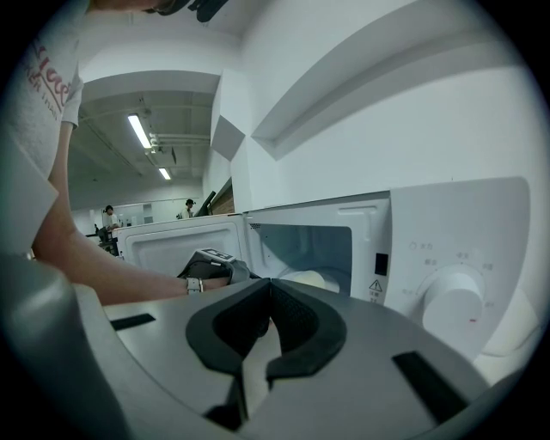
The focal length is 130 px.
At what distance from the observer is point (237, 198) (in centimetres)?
94.1

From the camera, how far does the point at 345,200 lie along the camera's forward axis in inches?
4.94

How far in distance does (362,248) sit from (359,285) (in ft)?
0.14

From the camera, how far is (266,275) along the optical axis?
379 mm

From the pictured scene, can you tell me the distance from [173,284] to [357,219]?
0.25 metres

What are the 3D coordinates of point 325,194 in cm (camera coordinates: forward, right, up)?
(53.5, 22.1, 9.1)

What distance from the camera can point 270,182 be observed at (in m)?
0.76

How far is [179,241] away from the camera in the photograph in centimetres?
28.5

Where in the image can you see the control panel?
[447,293]

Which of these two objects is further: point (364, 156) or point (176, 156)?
point (176, 156)

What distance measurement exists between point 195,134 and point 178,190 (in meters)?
2.71

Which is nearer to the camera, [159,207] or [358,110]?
[358,110]

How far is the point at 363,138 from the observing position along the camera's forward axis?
356 millimetres

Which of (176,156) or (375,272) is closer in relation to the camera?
(375,272)

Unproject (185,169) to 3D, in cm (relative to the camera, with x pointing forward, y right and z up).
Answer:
(418.2, -333.9, 173.0)

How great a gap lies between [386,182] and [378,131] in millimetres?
172

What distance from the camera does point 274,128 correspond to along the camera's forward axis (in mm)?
668

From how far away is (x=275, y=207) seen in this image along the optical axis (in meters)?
0.24
